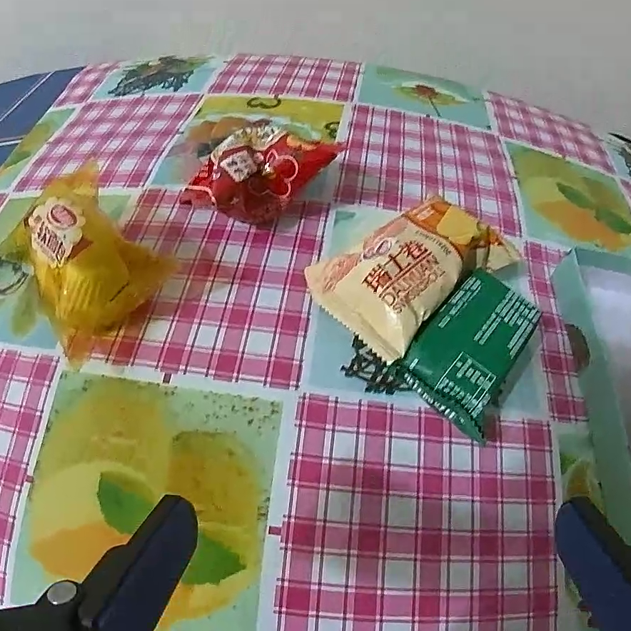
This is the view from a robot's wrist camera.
1. What does the green foil pack measure across? Reply in plain English.
For the green foil pack, the width is 1.7 inches.
2. Range to the green foil pack? Reply in plain English.
The depth of the green foil pack is 7.4 inches.
3. Give me the depth of the puffed red packet at column 254, row 173. Reply in plain English.
From the lens, the puffed red packet at column 254, row 173 is about 8.1 inches away.
